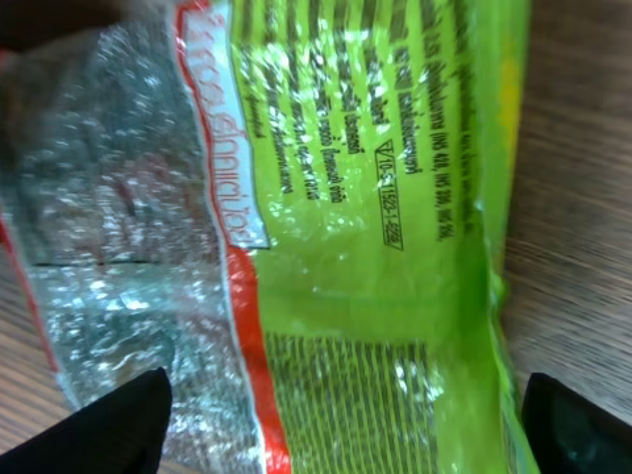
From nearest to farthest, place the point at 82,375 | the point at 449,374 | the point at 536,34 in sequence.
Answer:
the point at 536,34
the point at 449,374
the point at 82,375

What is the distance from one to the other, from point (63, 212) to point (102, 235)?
0.013 meters

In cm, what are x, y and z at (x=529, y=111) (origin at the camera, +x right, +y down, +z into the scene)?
(4.6, -2.7, 8.8)

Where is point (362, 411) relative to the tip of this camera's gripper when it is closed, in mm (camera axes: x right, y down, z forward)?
(6, 11, 17)

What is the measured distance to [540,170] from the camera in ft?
0.299

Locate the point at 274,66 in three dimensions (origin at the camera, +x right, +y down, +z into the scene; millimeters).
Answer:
(-8, -35, 89)

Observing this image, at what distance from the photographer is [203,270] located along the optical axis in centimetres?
11.6

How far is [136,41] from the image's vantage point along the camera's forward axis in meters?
0.104

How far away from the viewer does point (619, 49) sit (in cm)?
7.9

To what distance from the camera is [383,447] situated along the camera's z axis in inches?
4.48

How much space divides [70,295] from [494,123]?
0.128 meters

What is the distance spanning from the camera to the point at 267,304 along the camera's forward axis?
0.362ft

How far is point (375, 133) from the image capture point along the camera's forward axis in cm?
8.9

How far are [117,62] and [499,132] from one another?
9.1cm

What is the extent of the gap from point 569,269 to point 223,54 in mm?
91

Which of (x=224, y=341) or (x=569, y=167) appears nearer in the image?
(x=569, y=167)

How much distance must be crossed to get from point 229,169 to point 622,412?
0.114 metres

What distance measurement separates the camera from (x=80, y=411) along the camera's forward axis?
0.074m

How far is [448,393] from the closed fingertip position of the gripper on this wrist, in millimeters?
29

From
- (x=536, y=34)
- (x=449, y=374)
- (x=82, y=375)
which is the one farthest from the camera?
(x=82, y=375)

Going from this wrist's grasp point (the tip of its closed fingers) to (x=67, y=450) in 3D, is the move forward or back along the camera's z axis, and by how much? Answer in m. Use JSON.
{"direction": "back", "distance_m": 0.030}

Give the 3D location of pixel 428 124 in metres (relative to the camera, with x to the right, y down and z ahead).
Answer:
(0.023, -0.023, 0.086)

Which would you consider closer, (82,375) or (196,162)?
(196,162)

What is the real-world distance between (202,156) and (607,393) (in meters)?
0.116

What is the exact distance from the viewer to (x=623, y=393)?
0.099m

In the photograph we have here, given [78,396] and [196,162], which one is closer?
[196,162]

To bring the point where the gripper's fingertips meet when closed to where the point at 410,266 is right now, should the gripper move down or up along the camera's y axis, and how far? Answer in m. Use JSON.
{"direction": "up", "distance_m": 0.028}
